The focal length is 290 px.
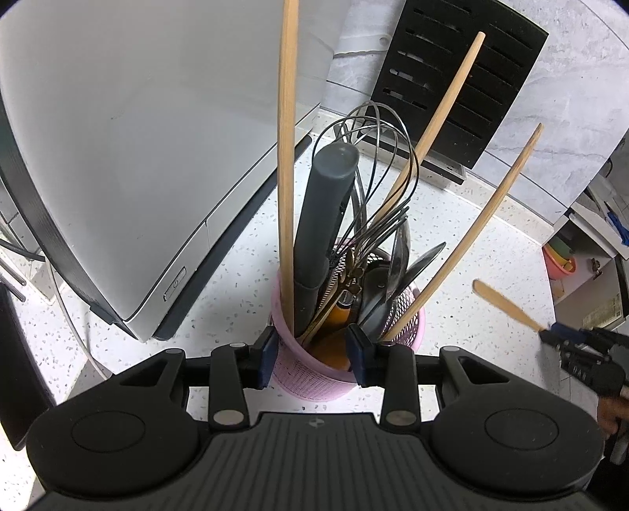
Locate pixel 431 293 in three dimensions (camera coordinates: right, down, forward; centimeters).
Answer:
(6.2, 1.7, 14.9)

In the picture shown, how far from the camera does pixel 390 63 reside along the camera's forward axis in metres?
0.275

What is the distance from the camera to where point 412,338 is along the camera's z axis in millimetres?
156

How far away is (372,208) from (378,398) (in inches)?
8.76

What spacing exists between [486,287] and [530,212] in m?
0.195

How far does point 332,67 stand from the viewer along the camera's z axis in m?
0.348

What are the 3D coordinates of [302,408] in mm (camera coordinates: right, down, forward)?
(-10, 111, 204)

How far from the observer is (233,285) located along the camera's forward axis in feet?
0.826

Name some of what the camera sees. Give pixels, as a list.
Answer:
- pink mesh utensil holder (315, 377)

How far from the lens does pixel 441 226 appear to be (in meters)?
0.365

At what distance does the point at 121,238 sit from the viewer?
120 millimetres

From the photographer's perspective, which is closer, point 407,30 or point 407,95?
point 407,30

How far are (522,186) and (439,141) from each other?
17.7 centimetres

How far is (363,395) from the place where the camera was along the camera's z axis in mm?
218

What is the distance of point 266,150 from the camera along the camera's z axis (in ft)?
0.872

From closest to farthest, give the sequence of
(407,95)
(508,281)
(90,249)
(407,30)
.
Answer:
(90,249)
(407,30)
(407,95)
(508,281)

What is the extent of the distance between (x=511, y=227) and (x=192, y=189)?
474mm

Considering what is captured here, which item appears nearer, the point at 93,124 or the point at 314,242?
the point at 93,124
